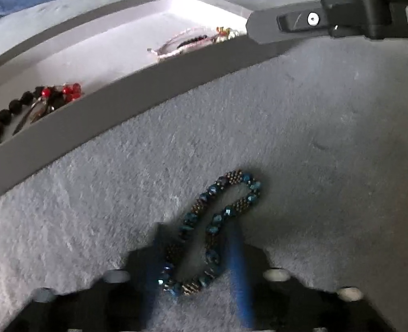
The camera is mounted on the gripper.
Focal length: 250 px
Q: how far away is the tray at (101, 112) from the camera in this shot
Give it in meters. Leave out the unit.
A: 0.150
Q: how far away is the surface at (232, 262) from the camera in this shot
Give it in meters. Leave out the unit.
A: 0.092
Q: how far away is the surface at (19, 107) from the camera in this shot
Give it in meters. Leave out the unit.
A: 0.177
